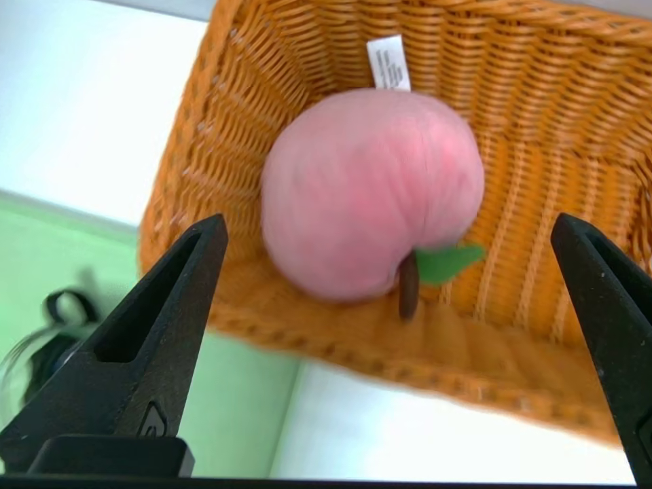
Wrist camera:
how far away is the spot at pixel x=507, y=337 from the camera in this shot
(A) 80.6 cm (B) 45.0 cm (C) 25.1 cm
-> C
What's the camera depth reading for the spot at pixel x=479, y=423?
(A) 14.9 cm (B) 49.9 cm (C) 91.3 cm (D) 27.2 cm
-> D
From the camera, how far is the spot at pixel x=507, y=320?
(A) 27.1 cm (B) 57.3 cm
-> A
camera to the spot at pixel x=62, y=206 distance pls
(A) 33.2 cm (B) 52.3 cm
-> A
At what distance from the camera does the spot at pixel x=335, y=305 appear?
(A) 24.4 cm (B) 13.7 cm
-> A
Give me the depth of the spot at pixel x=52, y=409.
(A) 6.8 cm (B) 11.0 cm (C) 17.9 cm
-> A
